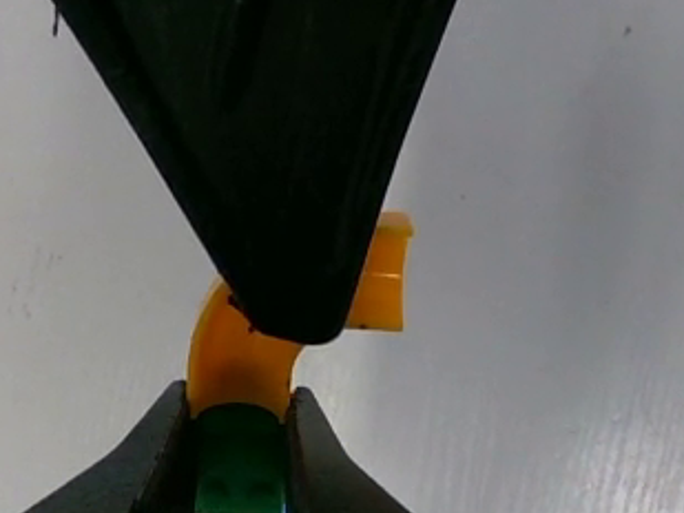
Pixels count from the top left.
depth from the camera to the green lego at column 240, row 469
10.2cm.
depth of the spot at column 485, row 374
29.2cm.
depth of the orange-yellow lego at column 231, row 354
13.1cm.
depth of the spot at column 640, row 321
28.7cm.
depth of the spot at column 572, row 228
29.1cm.
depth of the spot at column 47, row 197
31.0cm.
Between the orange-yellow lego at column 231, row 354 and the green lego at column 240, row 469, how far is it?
3.1cm.
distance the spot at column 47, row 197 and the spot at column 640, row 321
20.9cm.
